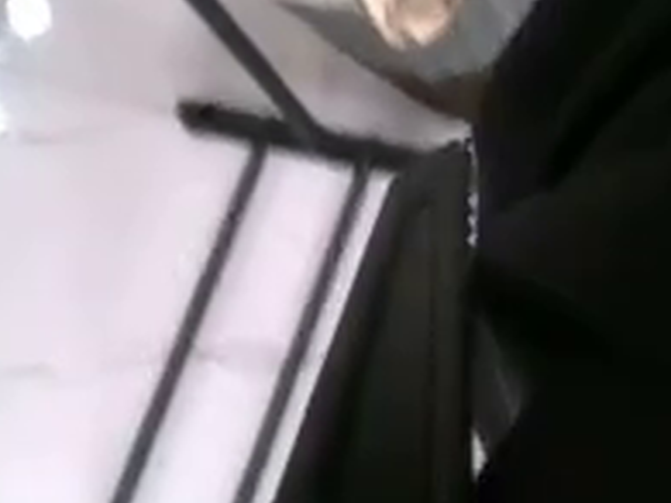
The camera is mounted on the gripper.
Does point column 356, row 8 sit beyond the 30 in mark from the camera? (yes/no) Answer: Yes.
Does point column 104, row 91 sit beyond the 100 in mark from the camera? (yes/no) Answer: No.
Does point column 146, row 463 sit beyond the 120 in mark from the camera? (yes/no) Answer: No.
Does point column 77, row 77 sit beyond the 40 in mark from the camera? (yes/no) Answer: Yes.
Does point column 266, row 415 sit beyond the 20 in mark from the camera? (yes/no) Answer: Yes.
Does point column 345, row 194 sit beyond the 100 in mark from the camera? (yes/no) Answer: No.
